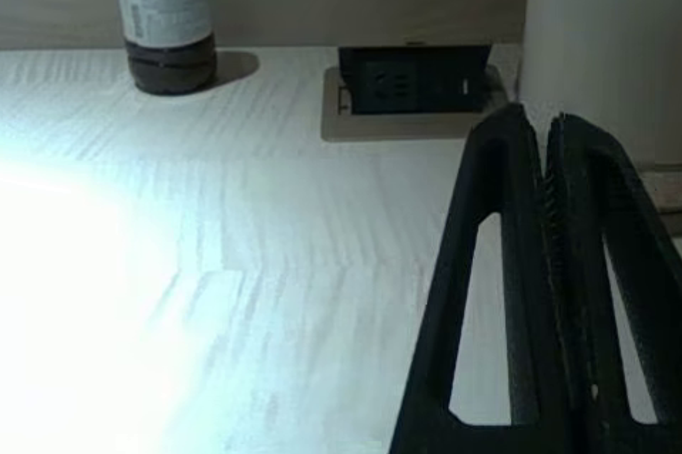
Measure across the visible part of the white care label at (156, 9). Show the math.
Actual size ~ 6.1 cm
Edge pixels: (120, 10), (209, 8)
Size in the image = sqrt((209 - 120)**2 + (10 - 8)**2) = 89 px
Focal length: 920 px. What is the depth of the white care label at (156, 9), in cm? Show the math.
Depth = focal length * actual size / size in the image = 920 * 6.1 / 89 = 63.1 cm
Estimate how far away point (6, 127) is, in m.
0.631
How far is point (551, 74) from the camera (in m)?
0.525
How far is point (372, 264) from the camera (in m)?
0.506
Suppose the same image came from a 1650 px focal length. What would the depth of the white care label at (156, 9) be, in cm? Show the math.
Depth = focal length * actual size / size in the image = 1650 * 6.1 / 89 = 113.1 cm
